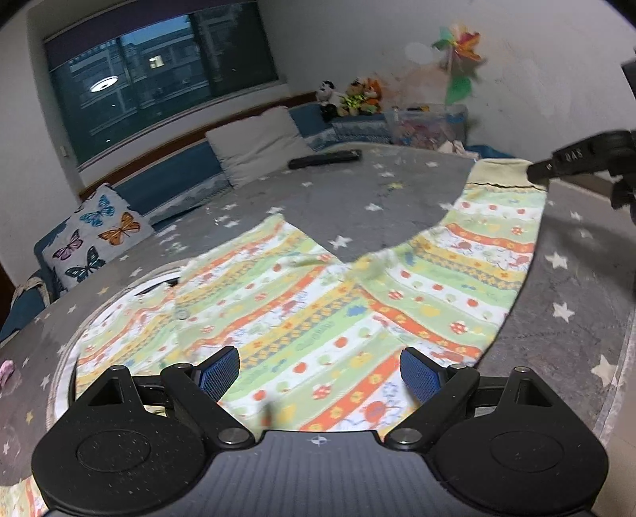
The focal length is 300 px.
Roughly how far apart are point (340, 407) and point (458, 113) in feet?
5.21

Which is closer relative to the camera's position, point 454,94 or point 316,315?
point 316,315

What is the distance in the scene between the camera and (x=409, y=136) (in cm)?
144.7

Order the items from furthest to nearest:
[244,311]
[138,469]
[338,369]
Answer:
1. [244,311]
2. [338,369]
3. [138,469]

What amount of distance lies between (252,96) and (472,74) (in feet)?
6.26

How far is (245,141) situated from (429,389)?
1864 millimetres

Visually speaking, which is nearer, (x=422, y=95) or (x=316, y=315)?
(x=316, y=315)

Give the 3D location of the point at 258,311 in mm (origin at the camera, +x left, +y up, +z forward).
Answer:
(56, -29, 260)

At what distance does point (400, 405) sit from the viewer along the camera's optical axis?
0.16 meters

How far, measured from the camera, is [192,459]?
47 millimetres

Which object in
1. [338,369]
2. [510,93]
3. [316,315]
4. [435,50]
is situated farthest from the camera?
[435,50]

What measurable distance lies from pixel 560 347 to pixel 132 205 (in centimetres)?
194.6

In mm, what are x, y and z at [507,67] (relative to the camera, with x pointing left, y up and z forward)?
(-905, 1020, 928)

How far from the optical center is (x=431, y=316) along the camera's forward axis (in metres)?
0.21

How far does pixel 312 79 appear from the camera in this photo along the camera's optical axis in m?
2.12

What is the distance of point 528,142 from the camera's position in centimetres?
110.6

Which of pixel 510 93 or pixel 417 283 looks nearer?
pixel 417 283

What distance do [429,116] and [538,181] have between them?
1316 mm

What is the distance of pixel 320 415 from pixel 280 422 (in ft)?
0.09

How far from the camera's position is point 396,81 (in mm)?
1543

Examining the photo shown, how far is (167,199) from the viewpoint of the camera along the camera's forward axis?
1.61 m

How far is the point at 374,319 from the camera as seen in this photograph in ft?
0.70

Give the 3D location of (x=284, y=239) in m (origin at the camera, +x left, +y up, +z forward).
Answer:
(0.043, 0.047, 0.346)
